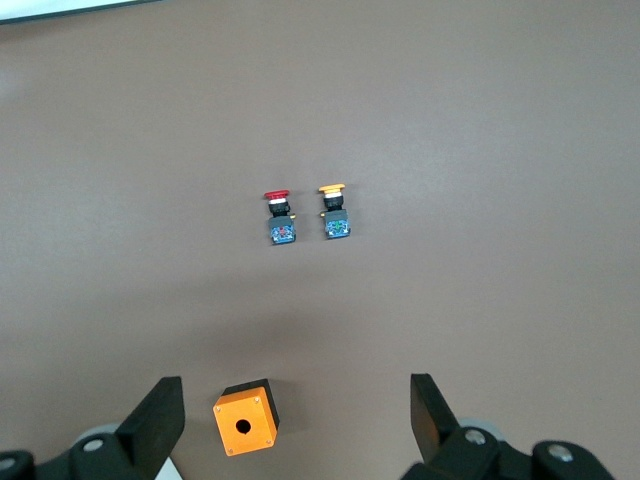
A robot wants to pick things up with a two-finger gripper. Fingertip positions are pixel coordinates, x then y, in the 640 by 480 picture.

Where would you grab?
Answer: [[317, 214], [352, 209]]

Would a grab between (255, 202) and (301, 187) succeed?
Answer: Yes

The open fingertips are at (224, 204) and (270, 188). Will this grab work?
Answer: No

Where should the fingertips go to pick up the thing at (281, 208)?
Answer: [[264, 220], [300, 214]]

